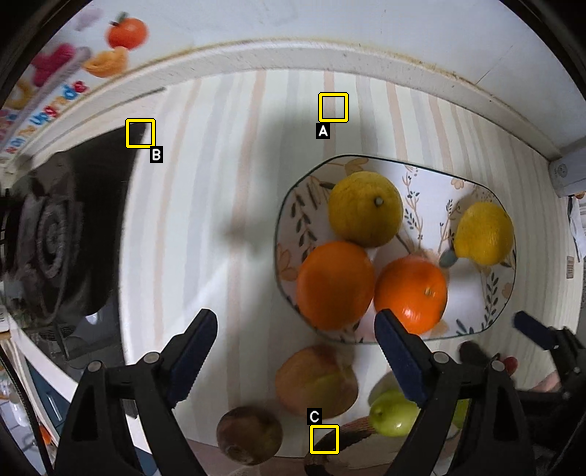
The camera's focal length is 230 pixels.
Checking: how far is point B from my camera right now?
Estimated at 208 mm.
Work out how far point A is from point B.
Around 240 mm, point to point.
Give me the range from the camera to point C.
186 mm.
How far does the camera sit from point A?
It's roughly 208 mm from the lens.
